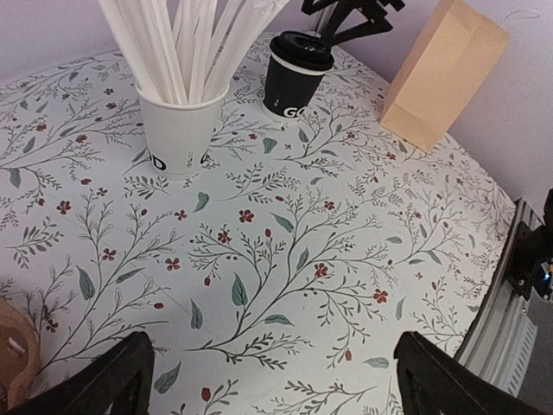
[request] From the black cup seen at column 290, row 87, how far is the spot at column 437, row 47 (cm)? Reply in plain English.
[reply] The segment joining the black cup seen at column 290, row 87 and the spot at column 437, row 47 has a length of 24.7 centimeters.
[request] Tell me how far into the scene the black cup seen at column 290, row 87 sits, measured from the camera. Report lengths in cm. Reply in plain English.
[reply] The range from the camera to the black cup seen at column 290, row 87 is 36.8 centimeters.
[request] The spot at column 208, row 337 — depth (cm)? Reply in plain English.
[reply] Along the camera's viewing axis, the spot at column 208, row 337 is 22.6 centimeters out.
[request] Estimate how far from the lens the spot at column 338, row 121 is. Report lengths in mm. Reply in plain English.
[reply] The spot at column 338, row 121 lies at roughly 468 millimeters from the camera.
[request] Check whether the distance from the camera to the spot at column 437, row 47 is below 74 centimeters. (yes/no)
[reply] Yes.
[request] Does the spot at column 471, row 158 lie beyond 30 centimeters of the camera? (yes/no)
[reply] Yes.
